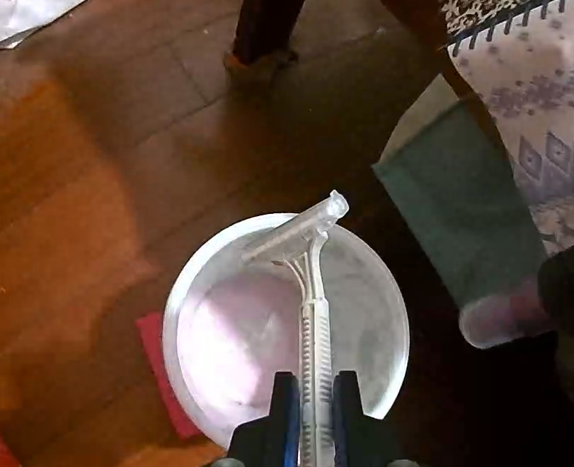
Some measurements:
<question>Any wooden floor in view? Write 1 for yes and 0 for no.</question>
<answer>1</answer>
